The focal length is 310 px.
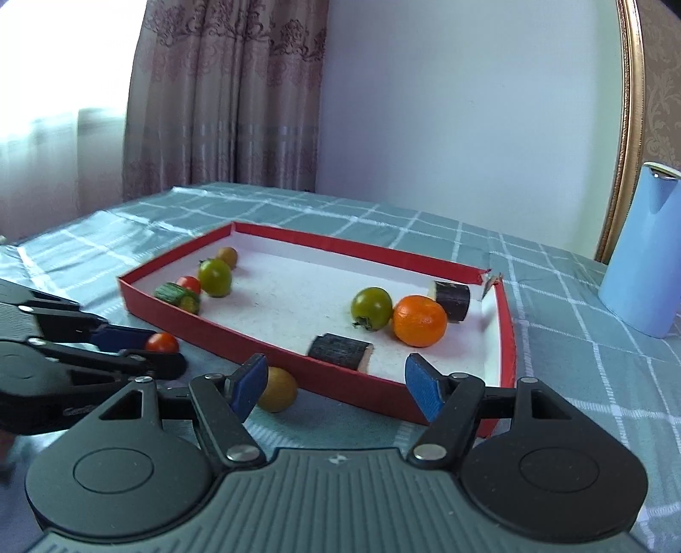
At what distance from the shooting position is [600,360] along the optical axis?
0.234 metres

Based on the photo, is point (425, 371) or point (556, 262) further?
point (556, 262)

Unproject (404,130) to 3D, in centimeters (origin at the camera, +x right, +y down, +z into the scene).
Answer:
(26.8, -60.1, 113.3)

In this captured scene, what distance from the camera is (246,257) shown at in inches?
14.67

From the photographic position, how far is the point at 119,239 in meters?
0.406

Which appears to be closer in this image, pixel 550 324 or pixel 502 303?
pixel 502 303

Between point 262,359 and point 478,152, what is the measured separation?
3.726 feet

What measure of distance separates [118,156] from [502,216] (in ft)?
4.298

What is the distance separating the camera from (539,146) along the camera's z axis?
844 mm

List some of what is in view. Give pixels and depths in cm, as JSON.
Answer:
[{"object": "brown fruit", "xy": [279, 389], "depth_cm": 17.4}]

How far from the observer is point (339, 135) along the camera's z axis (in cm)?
131.5

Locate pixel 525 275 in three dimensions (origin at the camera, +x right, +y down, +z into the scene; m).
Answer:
(0.277, -0.012, 0.408)

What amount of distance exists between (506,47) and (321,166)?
0.983m

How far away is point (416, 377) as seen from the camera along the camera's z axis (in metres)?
0.115

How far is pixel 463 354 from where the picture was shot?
0.243m

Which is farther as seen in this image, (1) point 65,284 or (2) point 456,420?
(1) point 65,284

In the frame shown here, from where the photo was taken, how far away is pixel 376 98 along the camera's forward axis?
1151 millimetres

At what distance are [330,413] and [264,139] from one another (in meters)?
1.205
